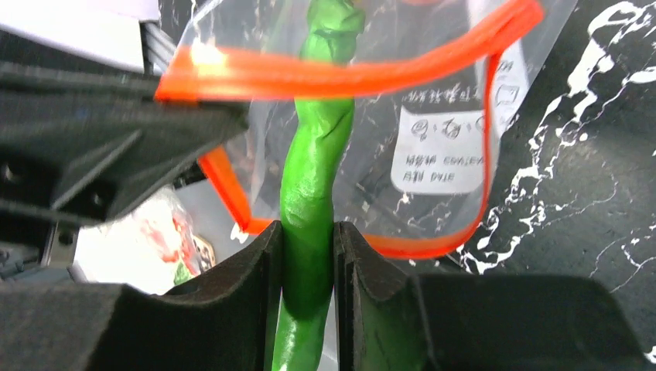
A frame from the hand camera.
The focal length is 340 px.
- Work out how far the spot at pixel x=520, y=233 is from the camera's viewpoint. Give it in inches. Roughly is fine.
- Roughly 10 in from the viewpoint.
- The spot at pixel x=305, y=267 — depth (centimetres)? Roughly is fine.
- Maybe 13 cm.
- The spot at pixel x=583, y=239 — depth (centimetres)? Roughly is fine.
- Depth: 23 cm.
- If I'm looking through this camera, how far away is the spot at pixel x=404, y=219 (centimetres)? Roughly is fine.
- The spot at pixel x=404, y=219 sits about 33 cm away.
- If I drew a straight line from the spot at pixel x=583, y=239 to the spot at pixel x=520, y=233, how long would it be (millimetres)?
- Best guess: 40 mm.
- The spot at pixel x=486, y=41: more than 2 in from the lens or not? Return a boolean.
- True
